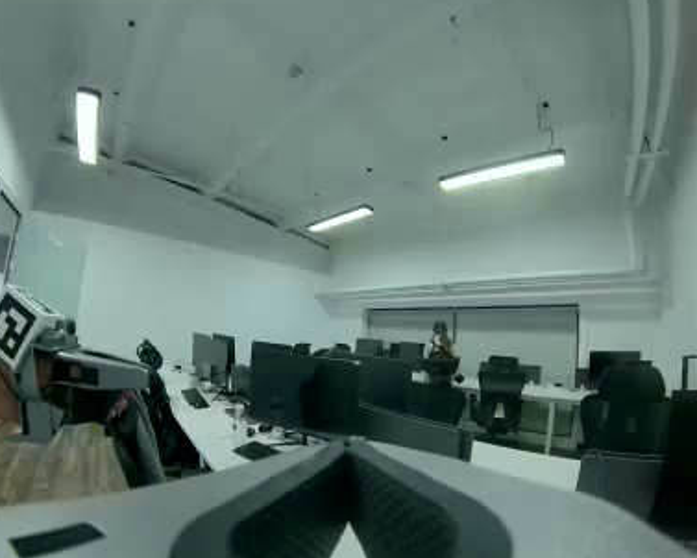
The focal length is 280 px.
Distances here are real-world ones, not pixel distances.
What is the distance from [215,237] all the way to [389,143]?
313.9 centimetres

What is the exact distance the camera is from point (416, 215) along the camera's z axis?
15.079 feet

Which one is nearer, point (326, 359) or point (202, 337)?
point (326, 359)

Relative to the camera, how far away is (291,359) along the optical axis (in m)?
1.279

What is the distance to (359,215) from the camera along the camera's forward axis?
3.577m

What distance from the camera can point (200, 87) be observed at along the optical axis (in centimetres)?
242.2

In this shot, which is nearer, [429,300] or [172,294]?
[172,294]

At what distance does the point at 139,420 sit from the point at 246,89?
2996 millimetres

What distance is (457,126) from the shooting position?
265.6 centimetres

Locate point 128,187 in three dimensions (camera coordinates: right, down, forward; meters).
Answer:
(-3.267, -1.434, 3.473)

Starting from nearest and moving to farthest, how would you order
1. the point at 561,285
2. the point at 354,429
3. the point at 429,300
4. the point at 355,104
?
the point at 354,429 < the point at 355,104 < the point at 561,285 < the point at 429,300

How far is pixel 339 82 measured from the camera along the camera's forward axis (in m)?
2.156

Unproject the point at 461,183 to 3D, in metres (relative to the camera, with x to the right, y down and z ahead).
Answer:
(1.117, -0.961, 2.632)

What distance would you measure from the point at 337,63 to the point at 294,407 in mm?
2652

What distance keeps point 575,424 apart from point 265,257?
217.37 inches

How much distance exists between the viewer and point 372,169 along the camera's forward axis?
362.2 centimetres

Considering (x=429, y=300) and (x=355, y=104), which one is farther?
(x=429, y=300)

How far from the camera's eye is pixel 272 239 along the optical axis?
5.264m

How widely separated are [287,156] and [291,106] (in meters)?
1.031

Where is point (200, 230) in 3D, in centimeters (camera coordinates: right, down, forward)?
(-241.8, -83.7, 426.3)

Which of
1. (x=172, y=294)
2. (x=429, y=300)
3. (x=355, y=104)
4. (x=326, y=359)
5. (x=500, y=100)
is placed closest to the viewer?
(x=326, y=359)

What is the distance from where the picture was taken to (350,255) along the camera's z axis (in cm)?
580.1

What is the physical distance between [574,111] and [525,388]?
2.984 meters
